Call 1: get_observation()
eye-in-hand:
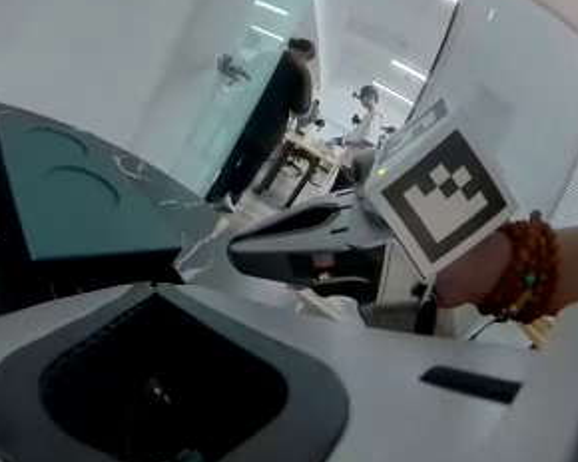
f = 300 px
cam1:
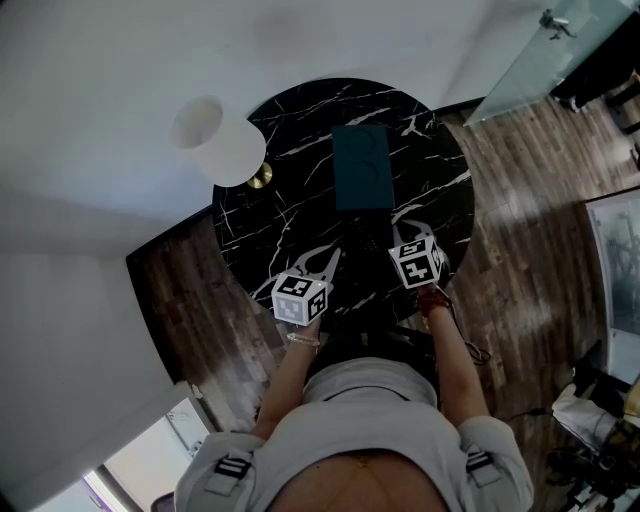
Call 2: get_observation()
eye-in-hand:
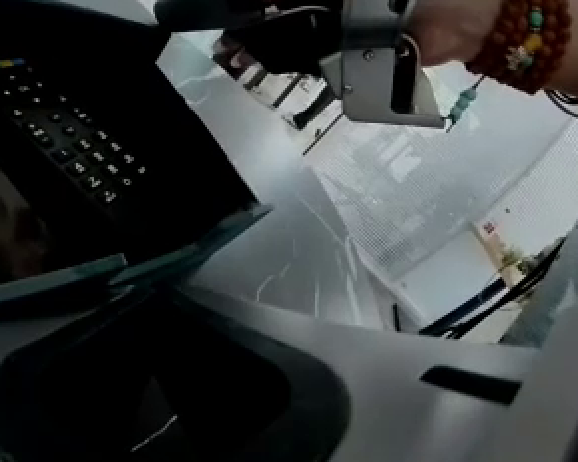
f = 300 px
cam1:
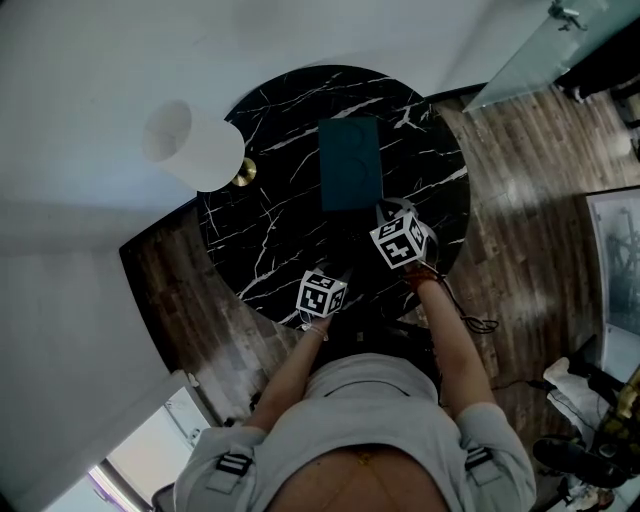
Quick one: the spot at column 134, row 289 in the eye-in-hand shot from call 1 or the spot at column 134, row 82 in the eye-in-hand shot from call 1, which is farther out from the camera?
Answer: The spot at column 134, row 82 in the eye-in-hand shot from call 1
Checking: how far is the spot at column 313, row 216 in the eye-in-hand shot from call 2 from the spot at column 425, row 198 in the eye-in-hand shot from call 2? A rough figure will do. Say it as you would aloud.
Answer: Two hundred forty-one centimetres
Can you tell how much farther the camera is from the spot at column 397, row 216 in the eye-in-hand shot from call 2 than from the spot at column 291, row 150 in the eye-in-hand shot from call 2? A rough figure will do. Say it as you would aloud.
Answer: Two hundred twelve centimetres
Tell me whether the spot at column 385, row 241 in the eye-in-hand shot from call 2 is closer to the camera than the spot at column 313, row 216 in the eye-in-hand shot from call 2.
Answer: No
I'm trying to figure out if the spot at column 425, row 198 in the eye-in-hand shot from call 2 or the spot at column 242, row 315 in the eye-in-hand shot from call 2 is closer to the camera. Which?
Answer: The spot at column 242, row 315 in the eye-in-hand shot from call 2
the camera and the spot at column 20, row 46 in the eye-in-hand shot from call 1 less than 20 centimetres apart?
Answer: No
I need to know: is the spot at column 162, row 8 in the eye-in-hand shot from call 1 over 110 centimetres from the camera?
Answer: No
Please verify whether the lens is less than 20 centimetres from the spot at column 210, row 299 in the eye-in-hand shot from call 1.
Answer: Yes
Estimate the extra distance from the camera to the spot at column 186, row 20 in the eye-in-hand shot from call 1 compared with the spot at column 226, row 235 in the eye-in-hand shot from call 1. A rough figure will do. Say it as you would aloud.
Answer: Twenty-five centimetres
